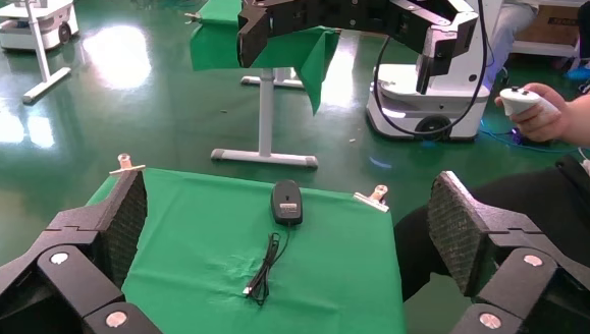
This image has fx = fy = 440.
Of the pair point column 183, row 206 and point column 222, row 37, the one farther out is point column 222, row 37.
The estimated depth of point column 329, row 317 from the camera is 69.8 cm.
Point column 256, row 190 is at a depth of 94.3 cm.
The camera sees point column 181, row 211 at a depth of 86.5 cm.
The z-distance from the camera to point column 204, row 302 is 69.2 cm.
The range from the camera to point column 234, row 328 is 66.2 cm.
